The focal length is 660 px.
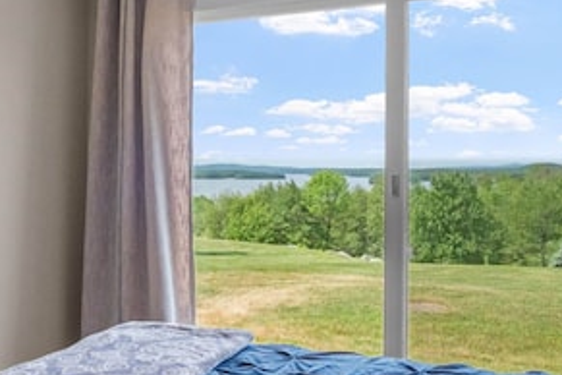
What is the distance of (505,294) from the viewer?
297 centimetres

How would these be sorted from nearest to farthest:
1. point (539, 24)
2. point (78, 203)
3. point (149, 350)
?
point (149, 350) < point (539, 24) < point (78, 203)

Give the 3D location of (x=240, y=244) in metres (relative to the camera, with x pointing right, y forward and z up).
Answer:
(-0.22, 3.40, -0.29)

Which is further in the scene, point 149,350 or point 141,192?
point 141,192

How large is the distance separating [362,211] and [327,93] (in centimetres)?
59

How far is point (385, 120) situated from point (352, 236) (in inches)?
21.9

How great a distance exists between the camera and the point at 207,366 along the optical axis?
5.94 feet

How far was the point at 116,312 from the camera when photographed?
3243 millimetres

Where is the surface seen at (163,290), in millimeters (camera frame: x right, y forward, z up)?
(-565, 3118, -489)

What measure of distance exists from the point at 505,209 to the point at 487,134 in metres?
0.33

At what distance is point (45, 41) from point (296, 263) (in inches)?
65.6

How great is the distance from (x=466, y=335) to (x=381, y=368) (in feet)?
4.06

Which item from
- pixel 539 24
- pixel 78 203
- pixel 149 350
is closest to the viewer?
pixel 149 350

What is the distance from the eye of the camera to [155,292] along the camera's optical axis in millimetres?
3118

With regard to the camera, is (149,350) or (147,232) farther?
(147,232)

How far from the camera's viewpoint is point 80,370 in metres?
1.66

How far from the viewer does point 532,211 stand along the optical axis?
9.56ft

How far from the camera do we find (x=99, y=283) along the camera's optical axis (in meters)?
3.28

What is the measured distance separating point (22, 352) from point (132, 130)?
119 centimetres

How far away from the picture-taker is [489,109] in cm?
295

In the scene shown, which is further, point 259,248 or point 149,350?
point 259,248

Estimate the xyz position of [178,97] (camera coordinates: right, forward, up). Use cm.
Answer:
(-50, 315, 44)

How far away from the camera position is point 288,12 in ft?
10.6
